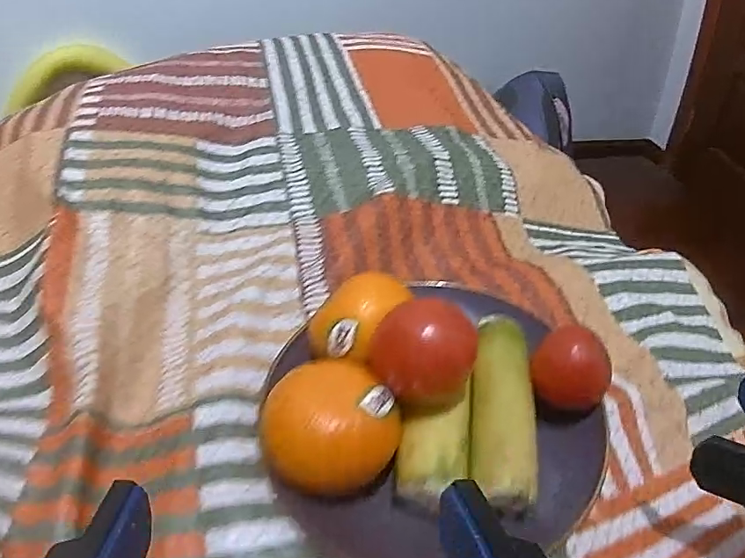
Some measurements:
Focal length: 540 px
The z-distance from the camera to the striped patchwork cloth is 14.3 in.
The small red fruit @ [425, 341] has a width of 1.9 in.
The camera sees the small red fruit @ [425, 341] at a depth of 9.3 in.
